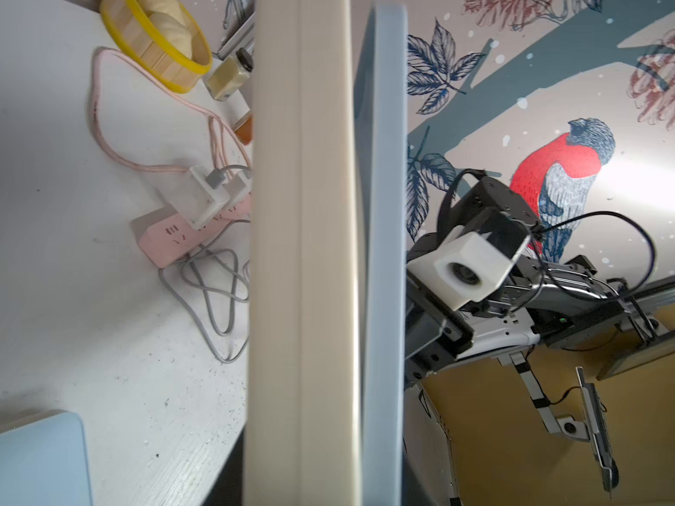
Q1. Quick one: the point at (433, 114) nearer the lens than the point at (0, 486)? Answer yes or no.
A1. No

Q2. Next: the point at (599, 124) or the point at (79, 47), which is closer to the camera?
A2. The point at (79, 47)

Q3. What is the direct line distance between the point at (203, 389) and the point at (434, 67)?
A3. 76.7 centimeters

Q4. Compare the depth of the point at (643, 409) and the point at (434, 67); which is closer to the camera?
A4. The point at (434, 67)

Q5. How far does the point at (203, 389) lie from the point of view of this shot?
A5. 31.7 centimeters

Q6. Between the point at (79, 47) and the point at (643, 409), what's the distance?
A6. 146.8 centimeters

